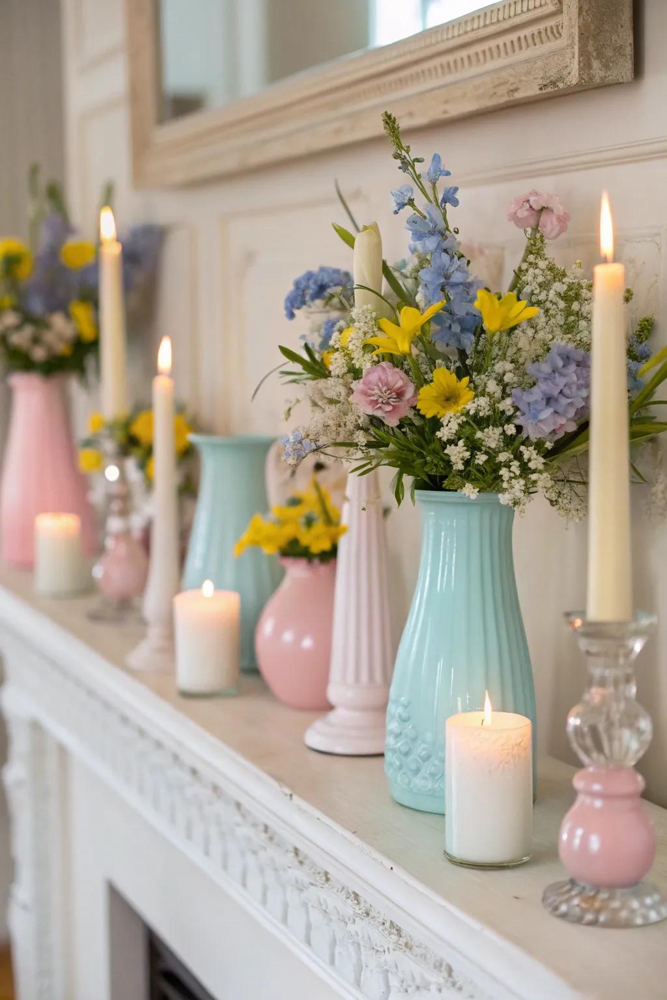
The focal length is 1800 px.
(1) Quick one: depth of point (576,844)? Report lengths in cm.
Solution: Roughly 110.8 centimetres from the viewpoint.
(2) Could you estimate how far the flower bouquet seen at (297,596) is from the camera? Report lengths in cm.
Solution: Close to 147.7 centimetres.
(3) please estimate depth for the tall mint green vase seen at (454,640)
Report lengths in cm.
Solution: I'd estimate 124.8 centimetres.
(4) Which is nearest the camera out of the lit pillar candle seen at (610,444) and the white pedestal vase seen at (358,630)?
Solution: The closer one is the lit pillar candle.
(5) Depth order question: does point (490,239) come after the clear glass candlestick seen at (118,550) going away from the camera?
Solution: No
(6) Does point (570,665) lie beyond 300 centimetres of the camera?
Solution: No
